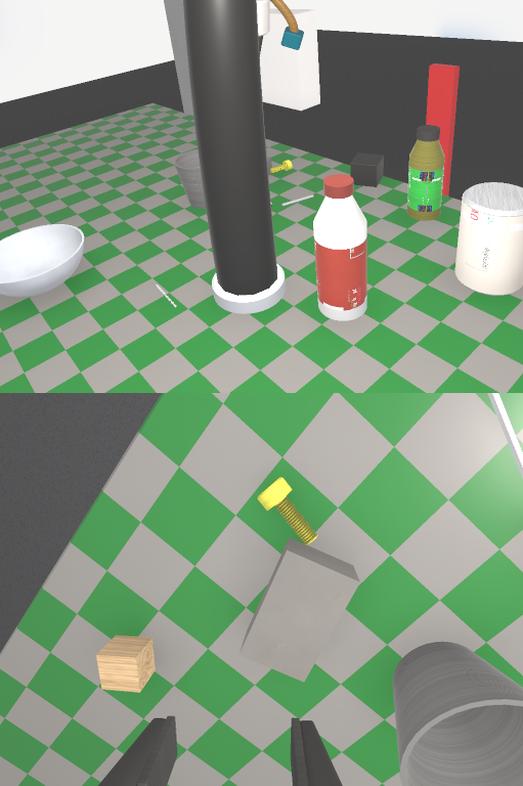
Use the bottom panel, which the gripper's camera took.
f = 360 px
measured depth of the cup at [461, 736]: 24 cm
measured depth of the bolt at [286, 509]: 21 cm
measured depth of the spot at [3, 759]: 33 cm
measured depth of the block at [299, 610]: 21 cm
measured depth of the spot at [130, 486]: 23 cm
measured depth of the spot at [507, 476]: 20 cm
